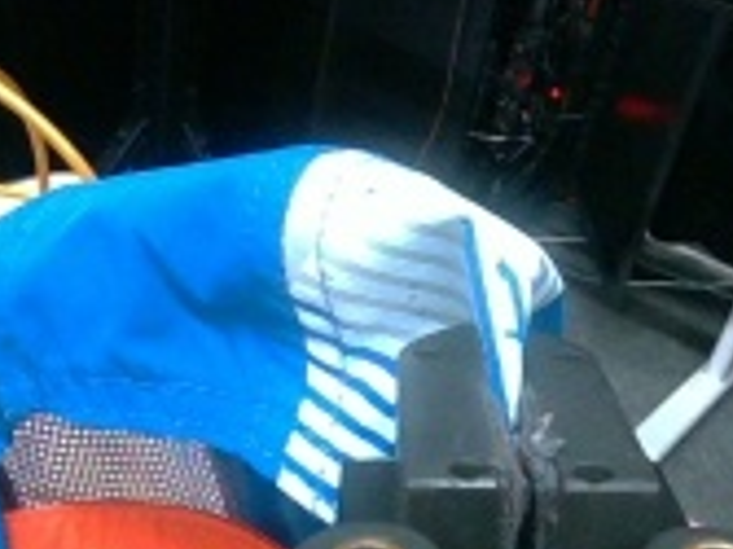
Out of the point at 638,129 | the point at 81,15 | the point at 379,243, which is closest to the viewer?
the point at 379,243

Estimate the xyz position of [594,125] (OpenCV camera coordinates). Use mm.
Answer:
(508, -327, 2145)

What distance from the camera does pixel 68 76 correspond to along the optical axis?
65.12 inches

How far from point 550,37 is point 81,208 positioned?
6.860 feet

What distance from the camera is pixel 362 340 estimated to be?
4.99 inches

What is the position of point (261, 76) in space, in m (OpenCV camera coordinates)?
(-0.176, -0.328, 1.652)

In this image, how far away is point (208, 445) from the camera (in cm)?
14.3

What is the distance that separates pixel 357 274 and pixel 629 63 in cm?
195.6

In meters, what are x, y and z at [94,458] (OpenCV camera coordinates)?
(-0.043, 0.030, 0.151)

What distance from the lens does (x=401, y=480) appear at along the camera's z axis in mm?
79

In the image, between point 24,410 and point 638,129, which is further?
point 638,129

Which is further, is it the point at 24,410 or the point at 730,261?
the point at 730,261

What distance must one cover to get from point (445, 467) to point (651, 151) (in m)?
1.757

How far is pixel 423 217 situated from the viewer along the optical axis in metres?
0.122

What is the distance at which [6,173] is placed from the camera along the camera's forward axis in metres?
1.731

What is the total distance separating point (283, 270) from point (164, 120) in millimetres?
1642

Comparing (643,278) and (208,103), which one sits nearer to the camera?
(208,103)

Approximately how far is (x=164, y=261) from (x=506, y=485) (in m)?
0.073

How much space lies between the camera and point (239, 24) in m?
1.642

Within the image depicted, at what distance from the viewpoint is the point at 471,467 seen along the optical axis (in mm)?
80

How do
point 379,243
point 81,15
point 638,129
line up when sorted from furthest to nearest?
1. point 638,129
2. point 81,15
3. point 379,243

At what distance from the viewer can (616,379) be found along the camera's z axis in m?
1.802

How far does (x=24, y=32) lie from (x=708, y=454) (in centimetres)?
134.1
